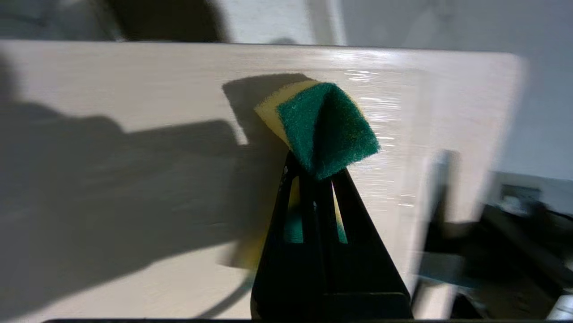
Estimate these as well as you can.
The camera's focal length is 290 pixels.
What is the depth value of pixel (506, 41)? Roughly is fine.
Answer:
0.35 meters.
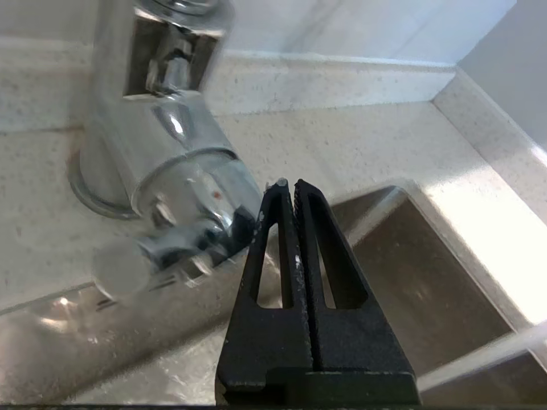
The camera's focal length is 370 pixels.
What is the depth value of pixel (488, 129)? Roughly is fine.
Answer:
0.44 meters.
